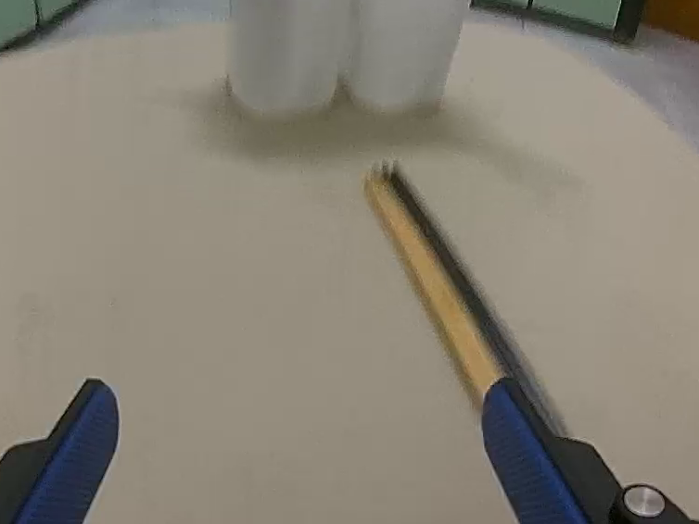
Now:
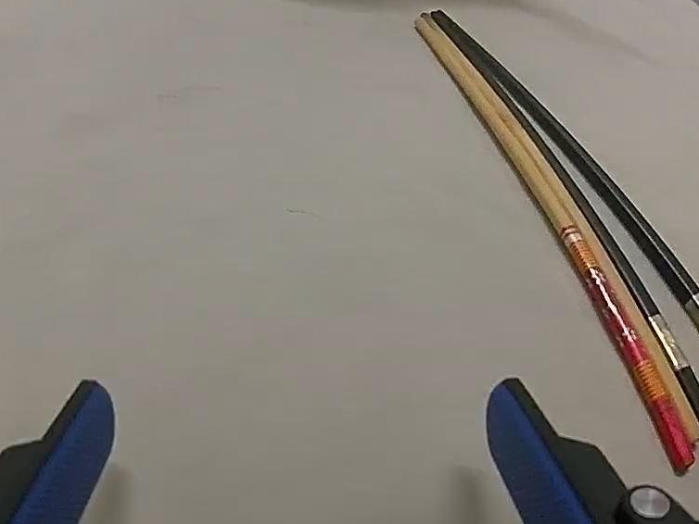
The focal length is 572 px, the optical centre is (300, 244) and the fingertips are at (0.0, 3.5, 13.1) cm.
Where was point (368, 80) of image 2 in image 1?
[315, 257]
